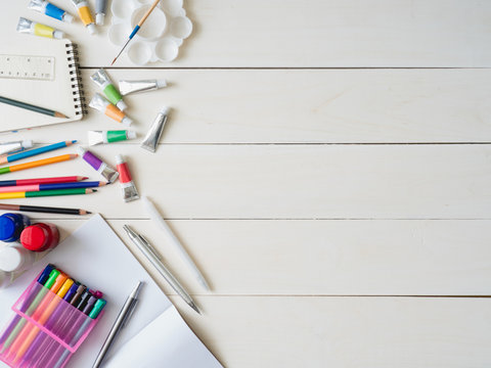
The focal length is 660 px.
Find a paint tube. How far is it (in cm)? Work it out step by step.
Position in the image: (140, 86)
Endpoints: (120, 88), (166, 83)
Size in pixels = √((166 − 120)² + (88 − 83)²) = 46 px
Physical size ≈ 5.7 cm
Distance from the camera = focal length × physical size / size in pixels = 660 × 5.7 / 46 = 81.8 cm
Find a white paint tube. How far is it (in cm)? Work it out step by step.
Position in the image: (155, 131)
Endpoints: (146, 149), (166, 106)
Size in pixels = √((166 − 146)² + (149 − 106)²) = 47 px
Physical size ≈ 5.8 cm
Distance from the camera = focal length × physical size / size in pixels = 660 × 5.8 / 47 = 81.4 cm
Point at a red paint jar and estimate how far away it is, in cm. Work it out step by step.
Position in the image: (40, 237)
Endpoints: (20, 239), (58, 234)
Size in pixels = √((58 − 20)² + (239 − 234)²) = 38 px
Physical size ≈ 4.5 cm
Distance from the camera = focal length × physical size / size in pixels = 660 × 4.5 / 38 = 78.2 cm
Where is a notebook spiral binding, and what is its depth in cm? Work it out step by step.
Position in the image: (76, 79)
Endpoints: (70, 42), (82, 115)
Size in pixels = √((82 − 70)² + (115 − 42)²) = 74 px
Physical size ≈ 9.1 cm
Distance from the camera = focal length × physical size / size in pixels = 660 × 9.1 / 74 = 81.2 cm
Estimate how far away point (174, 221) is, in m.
0.829
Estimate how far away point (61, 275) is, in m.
0.804
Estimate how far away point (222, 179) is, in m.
0.830
